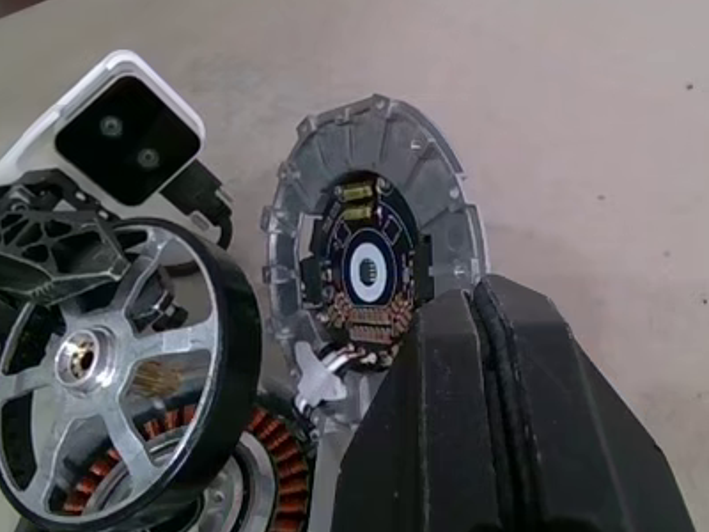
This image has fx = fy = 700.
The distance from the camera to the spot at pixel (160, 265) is 18.4 centimetres.
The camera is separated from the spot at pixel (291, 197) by 19.4 centimetres.
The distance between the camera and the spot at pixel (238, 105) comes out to 44.2 centimetres.
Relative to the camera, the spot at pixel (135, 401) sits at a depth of 17.8 centimetres.
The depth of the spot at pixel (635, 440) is 6.6 centimetres.
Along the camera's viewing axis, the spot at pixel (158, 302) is 18.3 centimetres out.
